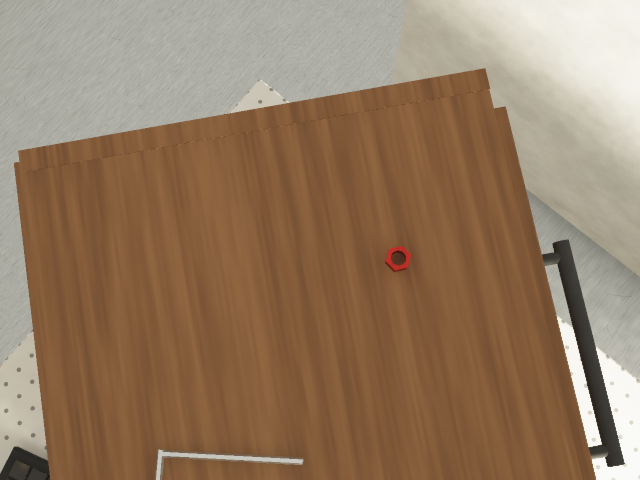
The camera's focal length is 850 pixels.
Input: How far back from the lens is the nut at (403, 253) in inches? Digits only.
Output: 19.1
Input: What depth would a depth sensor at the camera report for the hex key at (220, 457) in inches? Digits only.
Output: 18.2
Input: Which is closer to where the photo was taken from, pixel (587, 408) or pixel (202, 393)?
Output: pixel (202, 393)
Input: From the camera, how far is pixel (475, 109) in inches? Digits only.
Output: 20.0
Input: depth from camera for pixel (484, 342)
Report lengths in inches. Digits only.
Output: 18.9
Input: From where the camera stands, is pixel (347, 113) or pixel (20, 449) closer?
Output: pixel (347, 113)
